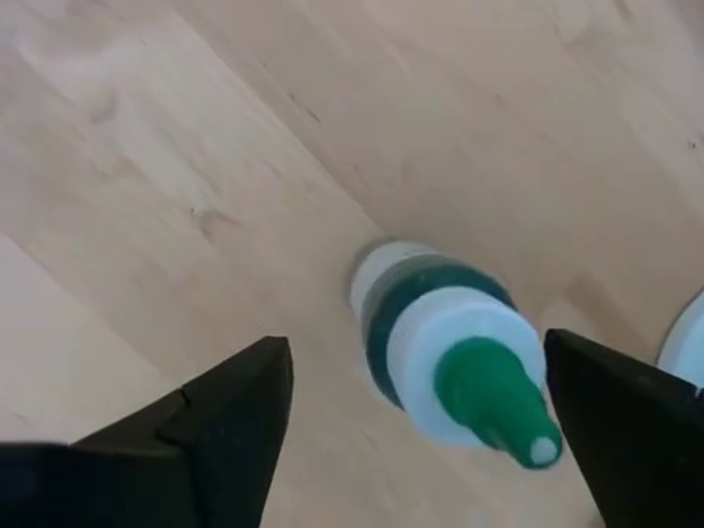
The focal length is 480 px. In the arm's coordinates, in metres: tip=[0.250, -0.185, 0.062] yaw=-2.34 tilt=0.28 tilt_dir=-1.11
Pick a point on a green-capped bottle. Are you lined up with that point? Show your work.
Green-capped bottle: at (453, 360)
Spot straight below the gripper: (417, 345)
Error right in the picture ≈ 0.004 m
Error up in the picture ≈ 0.002 m
Picture right, in the arm's axes = (cos(yaw), sin(yaw)) = (cos(-2.34), sin(-2.34)) = (-0.696, -0.718)
Picture up, in the arm's axes = (-sin(yaw), cos(yaw)) = (0.718, -0.696)
Move = error right × picture right + error up × picture up = 0.004 × (-0.696, -0.718) + 0.002 × (0.718, -0.696) = (-0.001, -0.004) m
New position = tip + move = (0.250, -0.185) + (-0.001, -0.004) = (0.249, -0.189) m
Length of the move = √((-0.001)² + (-0.004)²) = 0.004 m
Lined up (within 0.02 m)? 0.004 < 0.02, so yes
